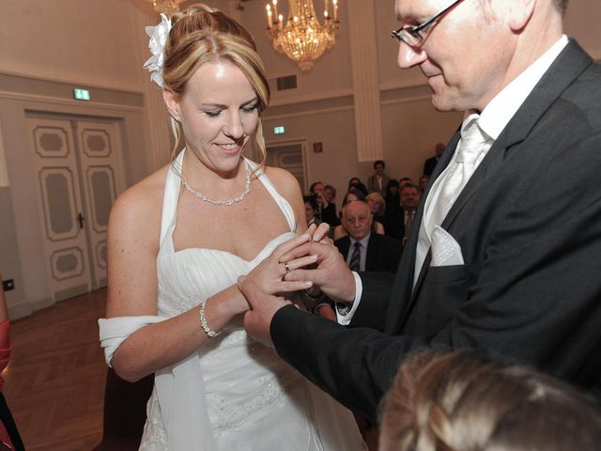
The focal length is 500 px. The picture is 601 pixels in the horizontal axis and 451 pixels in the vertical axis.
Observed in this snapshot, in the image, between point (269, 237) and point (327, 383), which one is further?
point (269, 237)

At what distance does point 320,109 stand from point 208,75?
1191cm

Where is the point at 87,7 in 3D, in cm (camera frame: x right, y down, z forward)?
(-373, -382, 873)

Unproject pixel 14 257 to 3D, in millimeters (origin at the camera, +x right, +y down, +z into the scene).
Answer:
(-4159, 471, 7246)

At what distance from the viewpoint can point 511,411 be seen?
0.60 meters

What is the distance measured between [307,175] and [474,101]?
12451mm

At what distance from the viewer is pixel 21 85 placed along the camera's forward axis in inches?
294

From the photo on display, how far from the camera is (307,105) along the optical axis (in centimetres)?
1327

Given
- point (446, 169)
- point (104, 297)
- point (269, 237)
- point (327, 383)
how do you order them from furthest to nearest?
point (104, 297)
point (269, 237)
point (446, 169)
point (327, 383)

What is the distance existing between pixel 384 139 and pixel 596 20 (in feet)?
16.7

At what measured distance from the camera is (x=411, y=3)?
117 centimetres

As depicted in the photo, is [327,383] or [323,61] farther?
[323,61]

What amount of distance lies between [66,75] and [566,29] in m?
10.1

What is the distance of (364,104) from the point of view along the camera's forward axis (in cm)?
1241

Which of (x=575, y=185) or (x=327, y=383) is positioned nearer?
(x=575, y=185)

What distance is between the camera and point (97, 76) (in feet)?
29.3

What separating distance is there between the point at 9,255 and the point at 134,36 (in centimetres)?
493

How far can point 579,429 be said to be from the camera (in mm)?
572

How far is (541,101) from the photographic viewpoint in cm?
103

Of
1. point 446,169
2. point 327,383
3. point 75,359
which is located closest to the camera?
point 327,383

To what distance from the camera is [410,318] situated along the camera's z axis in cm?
122

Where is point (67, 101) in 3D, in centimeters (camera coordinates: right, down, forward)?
(-385, -205, 823)

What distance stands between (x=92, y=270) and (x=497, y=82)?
8.74 metres
